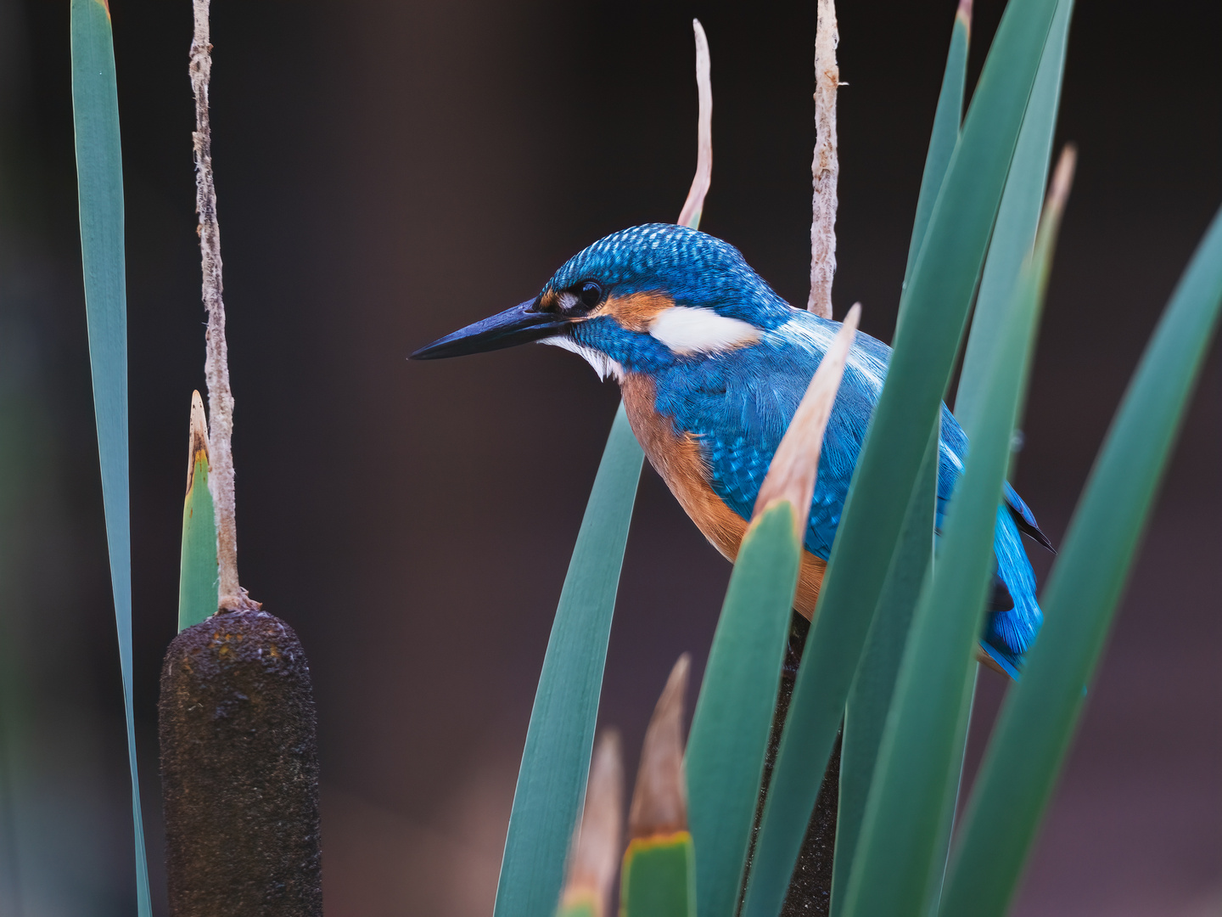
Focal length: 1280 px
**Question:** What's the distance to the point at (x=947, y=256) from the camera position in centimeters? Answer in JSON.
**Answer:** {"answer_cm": 18.2}

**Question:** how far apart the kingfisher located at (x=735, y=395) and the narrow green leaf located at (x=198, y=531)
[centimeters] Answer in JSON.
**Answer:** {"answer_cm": 11.3}

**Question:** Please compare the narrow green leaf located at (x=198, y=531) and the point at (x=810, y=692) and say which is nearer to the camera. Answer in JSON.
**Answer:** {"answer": "point at (x=810, y=692)"}

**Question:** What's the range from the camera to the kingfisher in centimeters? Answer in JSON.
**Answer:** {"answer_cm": 27.5}

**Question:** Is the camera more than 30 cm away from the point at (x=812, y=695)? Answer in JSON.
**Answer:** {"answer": false}

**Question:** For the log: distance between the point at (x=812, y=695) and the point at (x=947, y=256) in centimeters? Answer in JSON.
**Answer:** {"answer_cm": 6.6}

